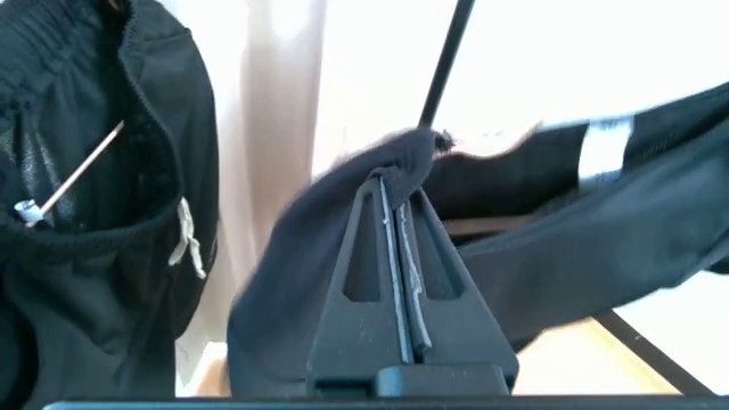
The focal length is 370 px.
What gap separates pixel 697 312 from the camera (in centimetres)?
116.9

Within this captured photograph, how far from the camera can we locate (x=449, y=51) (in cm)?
45.8

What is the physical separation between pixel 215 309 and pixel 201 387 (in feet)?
0.907

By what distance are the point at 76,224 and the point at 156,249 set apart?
0.065 m

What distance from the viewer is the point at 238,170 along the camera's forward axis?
2.416ft

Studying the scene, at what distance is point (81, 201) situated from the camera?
0.954ft

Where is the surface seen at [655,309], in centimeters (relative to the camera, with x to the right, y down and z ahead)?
(102.7, 36.3, 127.3)

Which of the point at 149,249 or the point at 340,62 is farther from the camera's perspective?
the point at 340,62

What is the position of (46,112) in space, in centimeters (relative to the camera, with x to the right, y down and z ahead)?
(-22.4, -6.6, 25.8)

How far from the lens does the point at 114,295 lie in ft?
0.970

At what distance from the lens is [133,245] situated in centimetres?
27.3

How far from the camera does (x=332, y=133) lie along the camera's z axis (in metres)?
0.752

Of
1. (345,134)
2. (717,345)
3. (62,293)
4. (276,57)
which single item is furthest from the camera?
(717,345)

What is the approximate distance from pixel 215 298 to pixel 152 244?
2.293ft

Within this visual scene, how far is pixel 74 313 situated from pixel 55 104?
152 mm

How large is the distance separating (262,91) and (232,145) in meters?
0.120

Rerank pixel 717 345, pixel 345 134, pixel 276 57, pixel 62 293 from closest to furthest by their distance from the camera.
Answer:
pixel 62 293 < pixel 276 57 < pixel 345 134 < pixel 717 345

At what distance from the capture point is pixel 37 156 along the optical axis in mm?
255

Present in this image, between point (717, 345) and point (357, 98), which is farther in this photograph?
point (717, 345)

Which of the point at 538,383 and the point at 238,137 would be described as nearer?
the point at 238,137

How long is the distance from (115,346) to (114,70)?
0.781 feet

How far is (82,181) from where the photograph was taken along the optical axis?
0.290 metres

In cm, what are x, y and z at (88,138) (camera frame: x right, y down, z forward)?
(-21.7, -5.3, 28.9)
